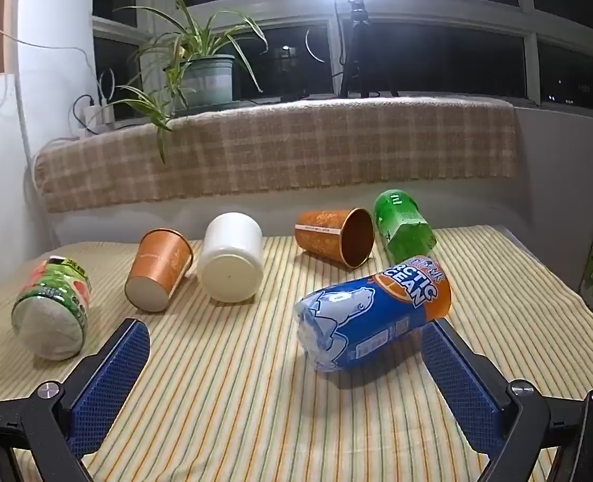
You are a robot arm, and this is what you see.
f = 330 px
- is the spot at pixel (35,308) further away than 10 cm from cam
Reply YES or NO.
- YES.
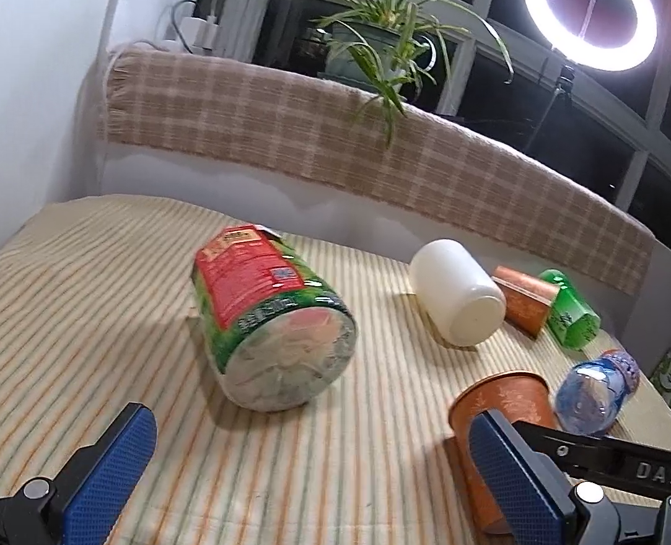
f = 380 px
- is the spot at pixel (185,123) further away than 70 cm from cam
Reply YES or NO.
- NO.
